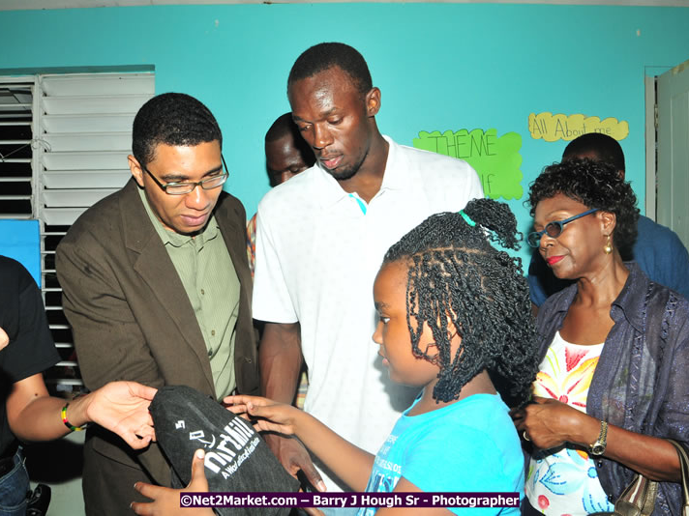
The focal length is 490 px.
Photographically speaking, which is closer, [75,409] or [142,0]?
[75,409]

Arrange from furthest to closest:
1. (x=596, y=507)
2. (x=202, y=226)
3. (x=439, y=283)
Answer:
(x=202, y=226) → (x=596, y=507) → (x=439, y=283)

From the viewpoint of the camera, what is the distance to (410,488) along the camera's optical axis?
1114mm

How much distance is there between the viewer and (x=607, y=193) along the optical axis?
6.53ft

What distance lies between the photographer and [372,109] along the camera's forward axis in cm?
205

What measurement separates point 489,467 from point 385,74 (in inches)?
124

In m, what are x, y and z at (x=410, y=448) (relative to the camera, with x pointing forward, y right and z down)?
(1.23, 0.17, 0.48)

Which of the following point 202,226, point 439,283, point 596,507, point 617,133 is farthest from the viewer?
point 617,133

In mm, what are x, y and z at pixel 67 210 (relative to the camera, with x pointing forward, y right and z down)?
(4009, -2229, -385)

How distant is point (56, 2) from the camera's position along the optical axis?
3.69 meters

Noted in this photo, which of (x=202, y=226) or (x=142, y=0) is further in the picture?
(x=142, y=0)

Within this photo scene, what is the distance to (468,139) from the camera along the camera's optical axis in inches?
144

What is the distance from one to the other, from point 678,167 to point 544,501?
275cm

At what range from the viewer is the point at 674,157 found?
3.45 metres

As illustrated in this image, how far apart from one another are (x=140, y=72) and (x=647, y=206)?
403 cm

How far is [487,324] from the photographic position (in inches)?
49.7

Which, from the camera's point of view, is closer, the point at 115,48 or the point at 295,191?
the point at 295,191

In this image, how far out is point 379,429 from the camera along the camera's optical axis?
1.90 meters

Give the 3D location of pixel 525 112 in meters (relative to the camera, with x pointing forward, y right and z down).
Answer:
(3.66, 1.36, -1.09)

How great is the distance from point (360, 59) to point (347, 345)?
3.81ft

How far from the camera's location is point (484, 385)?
1.31m

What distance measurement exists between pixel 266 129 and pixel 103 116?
54.6 inches

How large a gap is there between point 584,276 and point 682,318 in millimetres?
383
